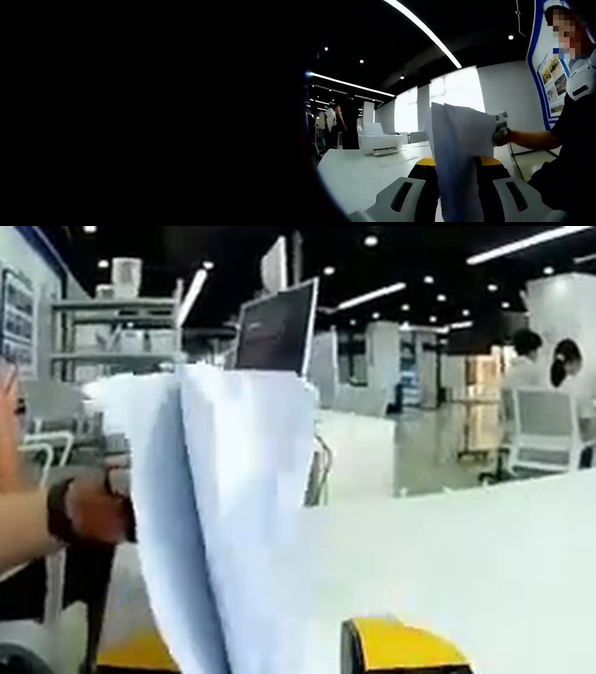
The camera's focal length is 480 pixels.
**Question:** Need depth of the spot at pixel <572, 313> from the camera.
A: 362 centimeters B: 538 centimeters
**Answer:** B

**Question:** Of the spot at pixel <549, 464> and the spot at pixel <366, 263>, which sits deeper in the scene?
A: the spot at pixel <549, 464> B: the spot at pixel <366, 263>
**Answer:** B

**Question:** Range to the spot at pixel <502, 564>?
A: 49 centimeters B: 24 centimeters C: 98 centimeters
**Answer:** A

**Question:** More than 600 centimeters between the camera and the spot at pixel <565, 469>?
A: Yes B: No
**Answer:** B

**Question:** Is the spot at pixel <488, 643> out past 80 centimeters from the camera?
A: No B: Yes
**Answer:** A

